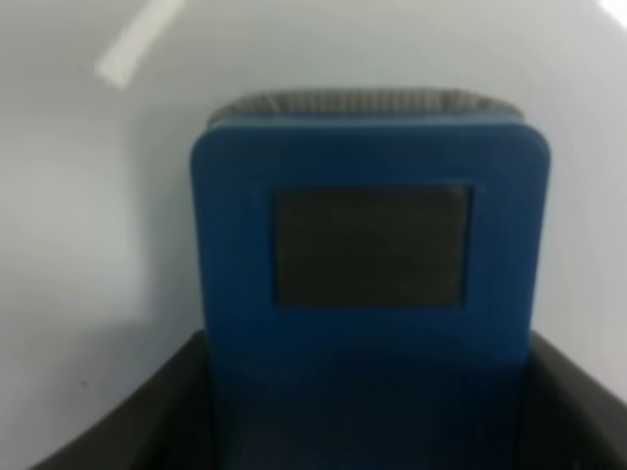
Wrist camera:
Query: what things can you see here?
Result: a dark blue object with a dark panel on it, dark gripper fingers, and a pale grey surface with a white streak.
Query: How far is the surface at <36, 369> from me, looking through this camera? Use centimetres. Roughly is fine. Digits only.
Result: 13
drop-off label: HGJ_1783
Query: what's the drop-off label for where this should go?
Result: the drop-off label is HGJ_1783.
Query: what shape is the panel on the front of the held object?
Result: it's a rectangle.
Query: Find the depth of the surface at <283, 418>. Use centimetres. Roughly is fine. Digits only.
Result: 10
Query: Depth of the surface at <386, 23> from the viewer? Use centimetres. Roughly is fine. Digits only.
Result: 11
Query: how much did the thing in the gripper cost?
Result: can't tell from a photo
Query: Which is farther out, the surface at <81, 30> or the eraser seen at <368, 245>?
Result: surface at <81, 30>
